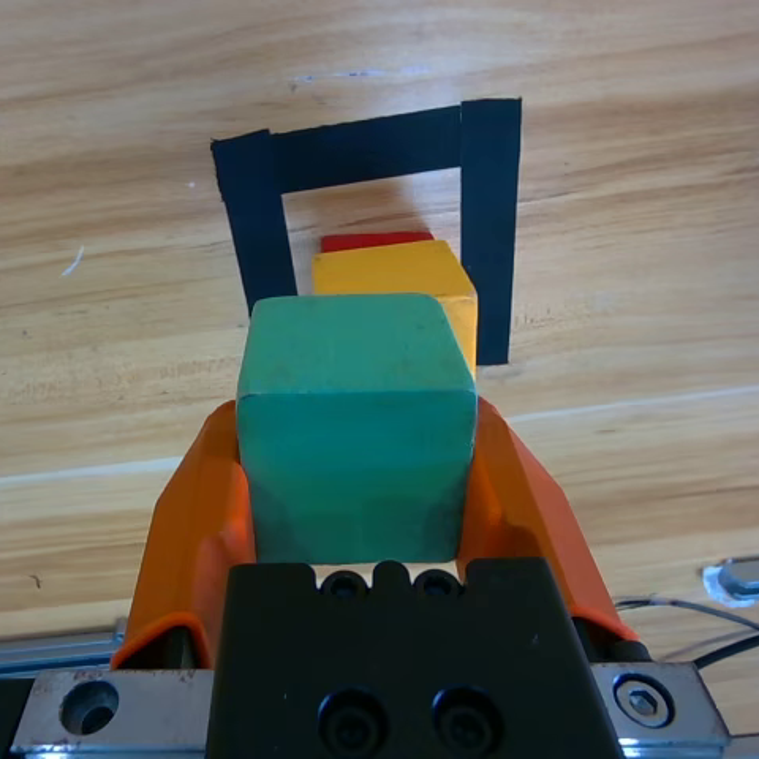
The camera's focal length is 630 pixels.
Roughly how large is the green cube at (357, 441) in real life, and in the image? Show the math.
Real size ≈ 5.4 cm
Edges: (355, 297), (360, 562)
Apparent size = √((360 − 355)² + (562 − 297)²) = 265 px
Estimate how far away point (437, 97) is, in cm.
20.0
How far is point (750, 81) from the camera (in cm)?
19.9
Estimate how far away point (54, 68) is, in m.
0.192
